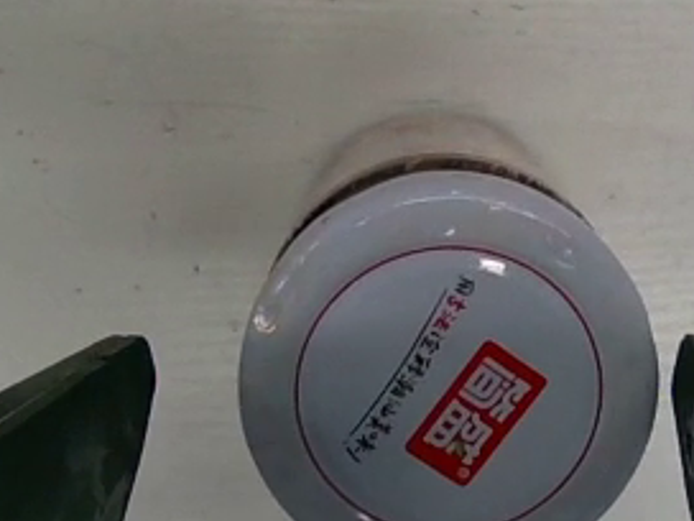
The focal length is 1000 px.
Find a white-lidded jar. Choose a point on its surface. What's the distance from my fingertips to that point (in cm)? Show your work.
Where the fingertips would meet: at (410, 366), depth: about 14.9 cm
White-lidded jar: at (452, 407), depth: about 14.4 cm
Forward = object depth - fingertip depth = 14.4 - 14.9 = -0.5 cm
Right of the fingertips: about 0.6 cm
Down from the fingertips: about 0.5 cm
Straight-line distance = sqrt(forward^2 + right^2 + down^2) = sqrt((-0.5)^2 + 0.6^2 + 0.5^2) = 0.9 cm
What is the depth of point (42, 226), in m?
0.230
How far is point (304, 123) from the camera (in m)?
0.228
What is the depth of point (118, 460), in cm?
13.9
